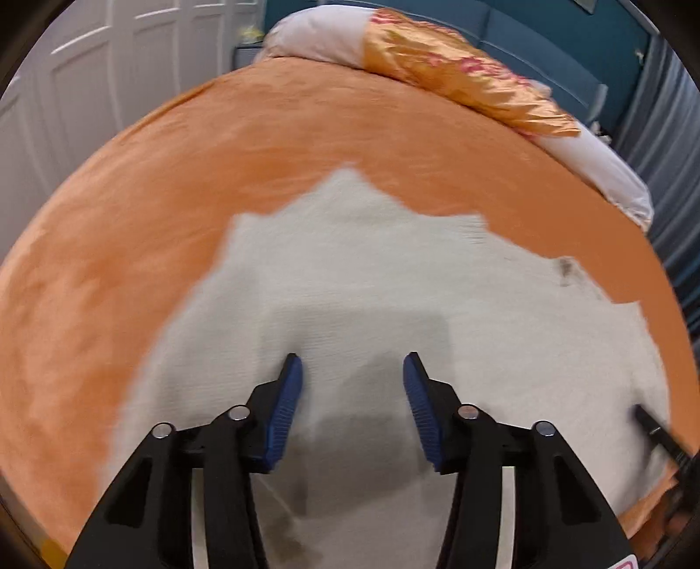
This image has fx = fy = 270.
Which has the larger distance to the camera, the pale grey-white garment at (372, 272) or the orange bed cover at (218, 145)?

the orange bed cover

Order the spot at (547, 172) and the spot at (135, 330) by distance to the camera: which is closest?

the spot at (135, 330)

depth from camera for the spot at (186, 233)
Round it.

roughly 17 centimetres

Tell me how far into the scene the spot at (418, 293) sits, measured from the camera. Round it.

roughly 17 centimetres

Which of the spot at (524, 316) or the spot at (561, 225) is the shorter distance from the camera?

the spot at (524, 316)

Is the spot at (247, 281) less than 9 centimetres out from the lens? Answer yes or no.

no

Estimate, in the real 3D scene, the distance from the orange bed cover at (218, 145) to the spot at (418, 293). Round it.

roughly 26 centimetres

